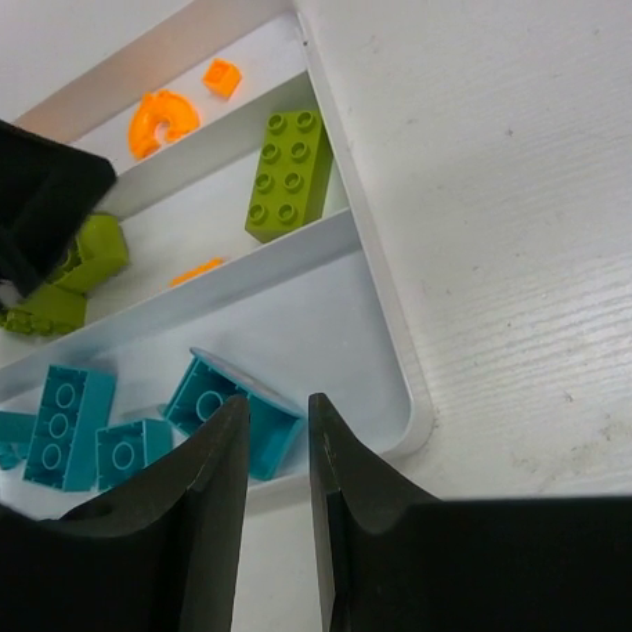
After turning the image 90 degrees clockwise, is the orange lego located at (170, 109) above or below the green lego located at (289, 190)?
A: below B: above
B
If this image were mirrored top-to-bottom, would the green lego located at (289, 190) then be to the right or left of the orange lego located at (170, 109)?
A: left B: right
B
